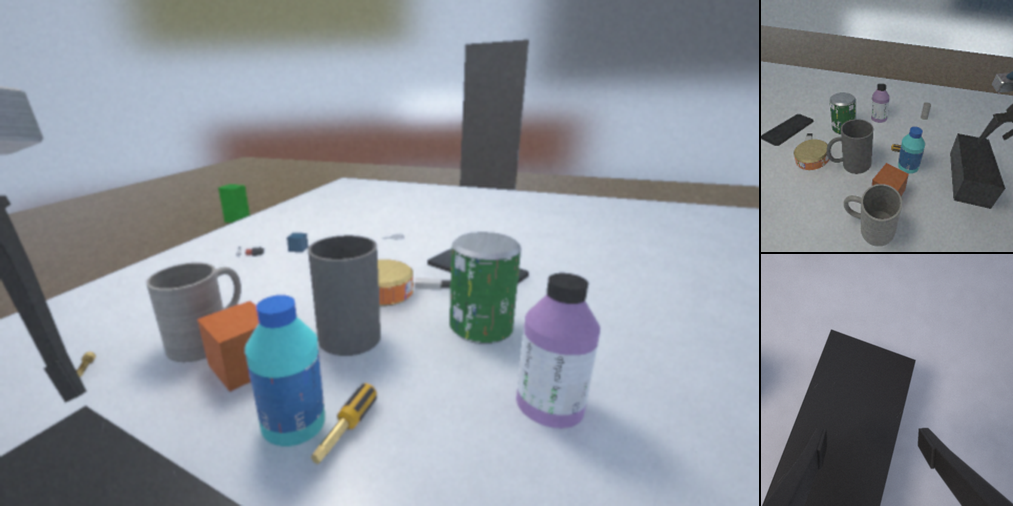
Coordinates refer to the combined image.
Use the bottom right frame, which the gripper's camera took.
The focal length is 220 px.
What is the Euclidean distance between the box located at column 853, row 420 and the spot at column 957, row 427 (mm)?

Approx. 162 mm.

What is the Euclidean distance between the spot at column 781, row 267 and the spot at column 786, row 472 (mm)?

Approx. 260 mm.

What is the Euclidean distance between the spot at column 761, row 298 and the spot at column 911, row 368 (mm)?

Approx. 209 mm.

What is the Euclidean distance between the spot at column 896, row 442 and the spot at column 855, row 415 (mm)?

Approx. 101 mm.

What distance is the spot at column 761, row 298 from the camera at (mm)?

Approx. 254 mm.

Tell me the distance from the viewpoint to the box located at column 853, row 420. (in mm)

Approx. 176 mm.

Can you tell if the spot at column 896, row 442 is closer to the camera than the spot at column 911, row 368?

No.

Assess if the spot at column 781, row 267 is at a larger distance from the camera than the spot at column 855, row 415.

Yes.

